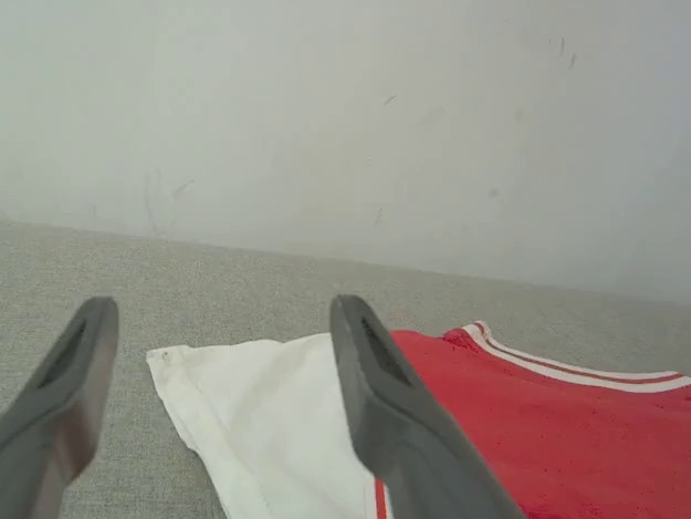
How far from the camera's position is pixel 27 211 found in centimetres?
54.1

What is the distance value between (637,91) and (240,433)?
22.86 inches

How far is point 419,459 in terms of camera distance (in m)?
0.073

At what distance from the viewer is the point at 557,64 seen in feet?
1.952

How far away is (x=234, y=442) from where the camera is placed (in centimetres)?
25.2

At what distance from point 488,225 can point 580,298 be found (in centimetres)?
17.8

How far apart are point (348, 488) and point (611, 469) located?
0.120m

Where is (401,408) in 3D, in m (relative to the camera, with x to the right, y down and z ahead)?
(0.007, 0.020, 0.078)

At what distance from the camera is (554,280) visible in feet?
2.454

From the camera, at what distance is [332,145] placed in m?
0.585

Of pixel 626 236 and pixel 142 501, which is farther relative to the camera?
pixel 626 236

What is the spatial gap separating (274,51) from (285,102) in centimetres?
5.2

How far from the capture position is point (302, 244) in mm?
640

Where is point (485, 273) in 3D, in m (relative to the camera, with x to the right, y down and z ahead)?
(0.170, 0.018, 0.720)

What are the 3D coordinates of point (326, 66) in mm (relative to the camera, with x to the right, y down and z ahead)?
(-18, -190, 540)

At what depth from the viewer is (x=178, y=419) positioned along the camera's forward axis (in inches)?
10.05

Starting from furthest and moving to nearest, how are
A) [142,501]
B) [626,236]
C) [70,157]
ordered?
[626,236], [70,157], [142,501]

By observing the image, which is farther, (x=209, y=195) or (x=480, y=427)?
(x=209, y=195)

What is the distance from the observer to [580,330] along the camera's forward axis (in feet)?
1.495

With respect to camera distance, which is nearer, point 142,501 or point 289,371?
point 142,501

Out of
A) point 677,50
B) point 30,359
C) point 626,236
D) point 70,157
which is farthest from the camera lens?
point 626,236

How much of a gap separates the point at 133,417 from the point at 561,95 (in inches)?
21.57

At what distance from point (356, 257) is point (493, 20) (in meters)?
0.288
